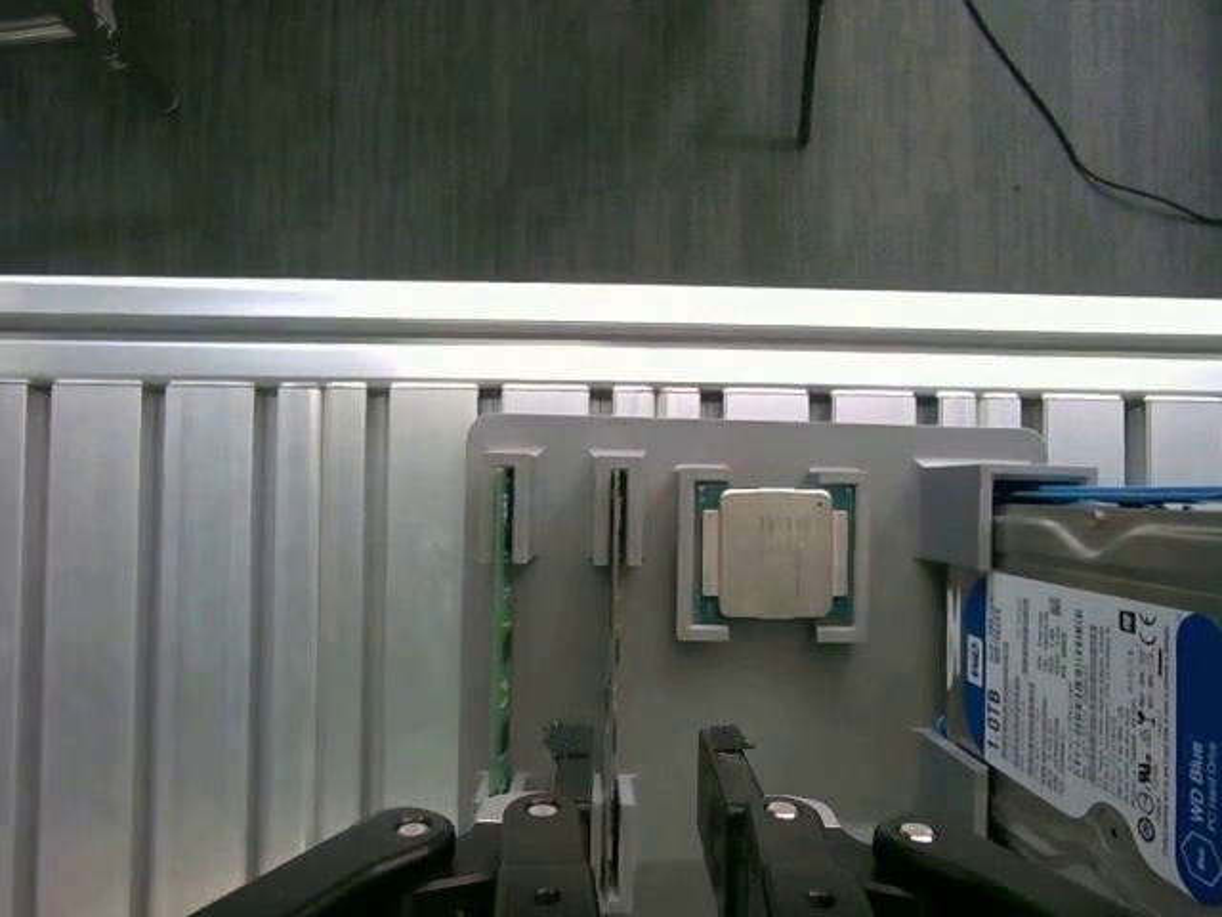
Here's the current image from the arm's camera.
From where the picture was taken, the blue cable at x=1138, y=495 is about 18.0 centimetres away.
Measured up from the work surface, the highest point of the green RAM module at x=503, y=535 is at 3.3 centimetres.
